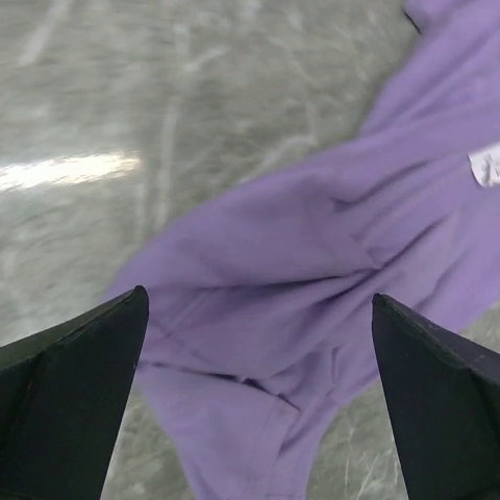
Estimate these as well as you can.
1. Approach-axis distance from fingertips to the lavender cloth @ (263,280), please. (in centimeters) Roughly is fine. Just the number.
6
